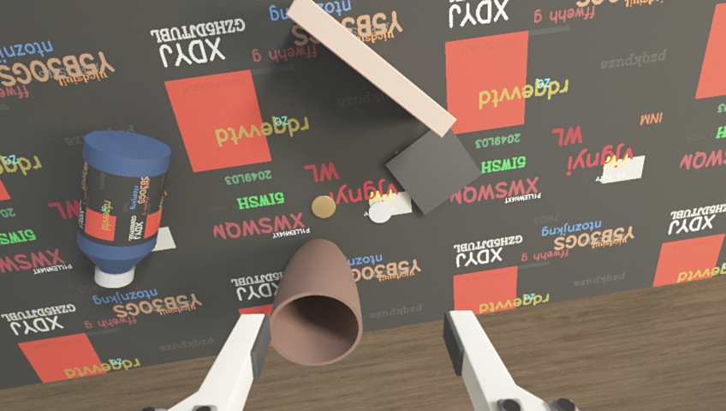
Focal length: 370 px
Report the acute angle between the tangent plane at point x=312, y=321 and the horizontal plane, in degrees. 85°
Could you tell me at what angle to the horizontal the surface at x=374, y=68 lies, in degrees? 0°
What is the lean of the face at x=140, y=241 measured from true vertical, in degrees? 35°
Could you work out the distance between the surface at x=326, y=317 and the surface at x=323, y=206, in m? 0.105m
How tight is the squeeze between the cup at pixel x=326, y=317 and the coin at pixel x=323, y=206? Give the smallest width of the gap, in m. 0.023m
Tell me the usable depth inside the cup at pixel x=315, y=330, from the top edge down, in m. 0.101m
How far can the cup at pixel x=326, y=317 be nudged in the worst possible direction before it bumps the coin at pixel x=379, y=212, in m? 0.044m
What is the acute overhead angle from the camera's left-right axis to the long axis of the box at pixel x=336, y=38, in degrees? 37°
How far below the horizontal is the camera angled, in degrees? 66°
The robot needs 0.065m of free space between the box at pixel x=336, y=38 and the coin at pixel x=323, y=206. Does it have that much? yes
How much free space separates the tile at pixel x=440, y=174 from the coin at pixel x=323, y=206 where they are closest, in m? 0.061m
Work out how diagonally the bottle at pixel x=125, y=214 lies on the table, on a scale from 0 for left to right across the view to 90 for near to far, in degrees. 71°
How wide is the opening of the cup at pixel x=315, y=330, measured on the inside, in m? 0.067m
